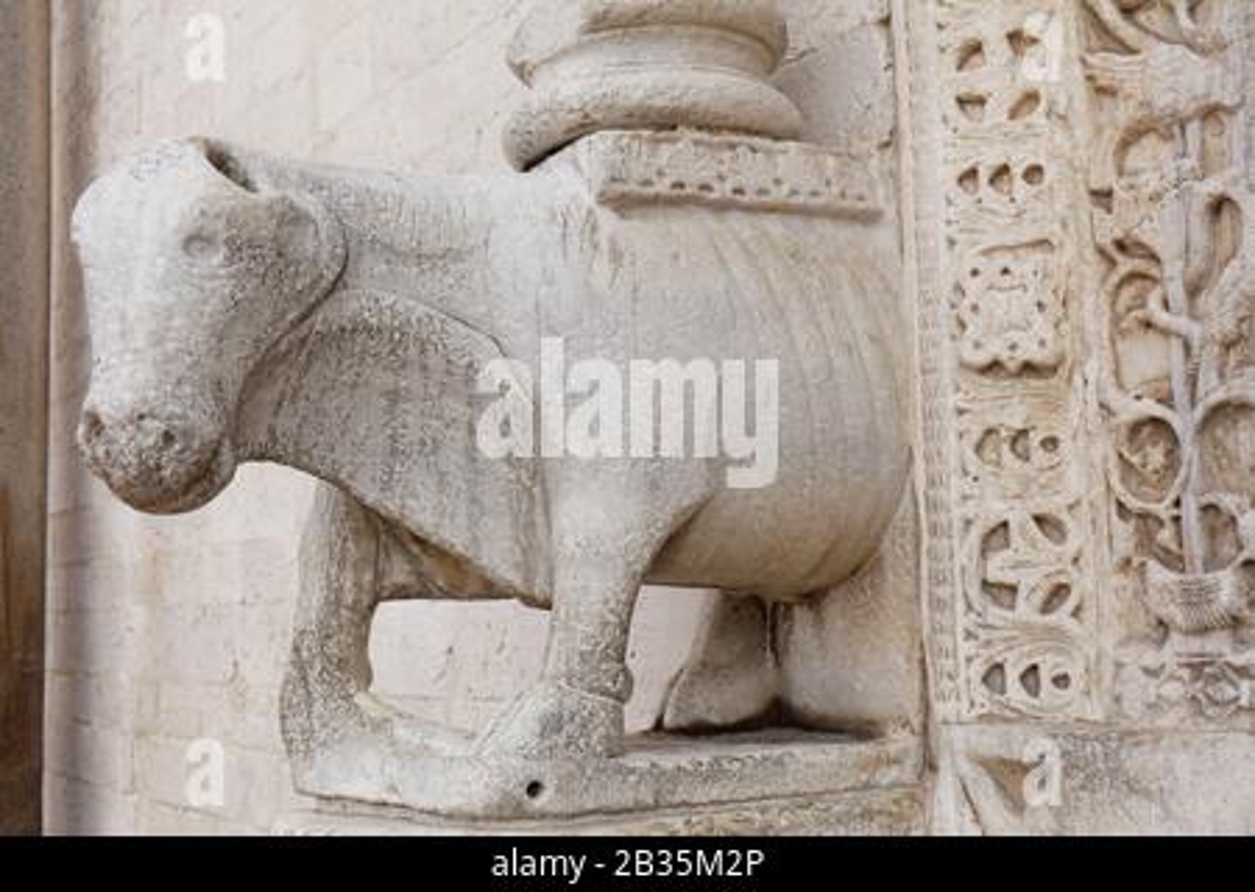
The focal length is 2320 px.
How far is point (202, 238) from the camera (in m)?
2.637
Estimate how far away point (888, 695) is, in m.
3.020
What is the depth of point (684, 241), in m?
2.925
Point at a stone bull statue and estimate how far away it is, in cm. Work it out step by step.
Position in the image: (400, 405)
Edges: (93, 327), (896, 500)
Size in pixels = sqrt((896 - 93)**2 + (500 - 327)**2) = 821 px
True size ~ 100.0 cm
Depth = focal length * true size / size in pixels = 2320 * 100.0 / 821 = 282.6 cm
